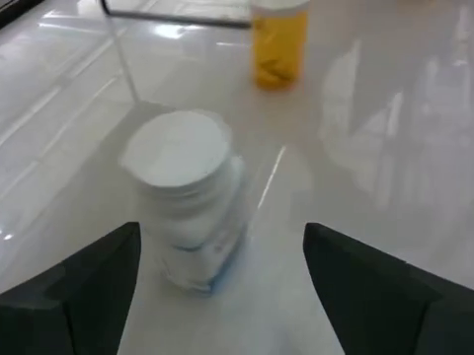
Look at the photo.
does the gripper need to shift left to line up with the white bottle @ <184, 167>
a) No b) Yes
b) Yes
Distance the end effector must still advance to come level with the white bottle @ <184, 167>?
0.015 m
